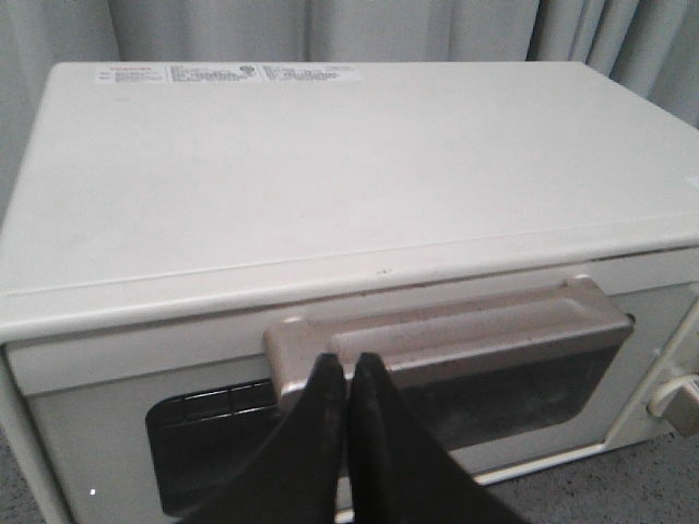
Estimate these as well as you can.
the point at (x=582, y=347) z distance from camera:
20.6 cm
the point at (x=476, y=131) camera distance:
29.2 cm
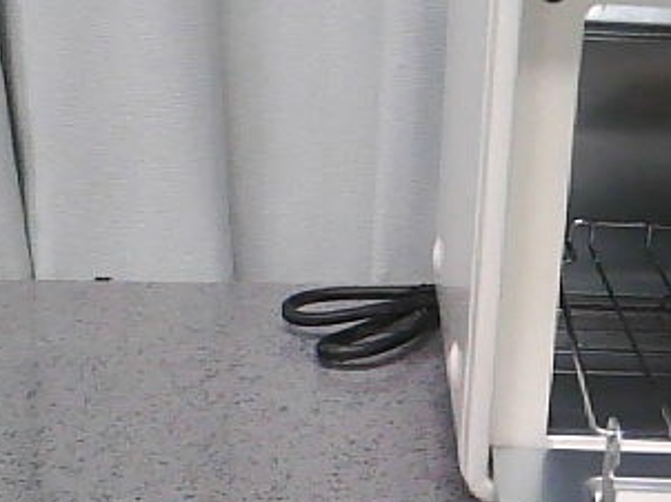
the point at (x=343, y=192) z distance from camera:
62.3 cm
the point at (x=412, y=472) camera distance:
42.6 cm
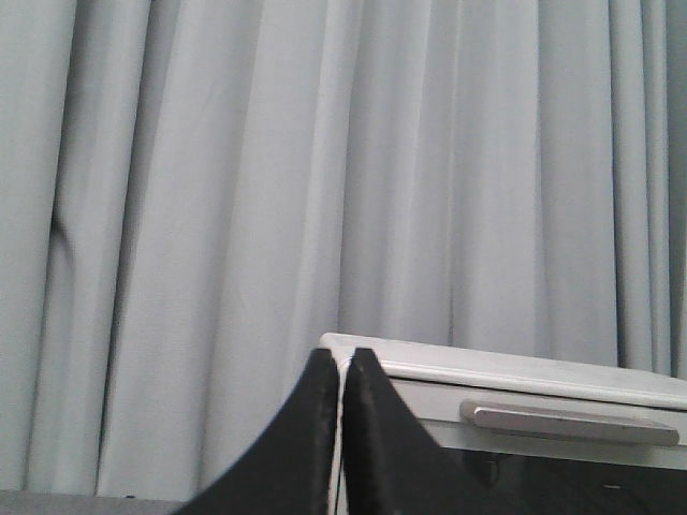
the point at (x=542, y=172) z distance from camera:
74.6 cm
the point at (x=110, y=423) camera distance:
59.6 cm
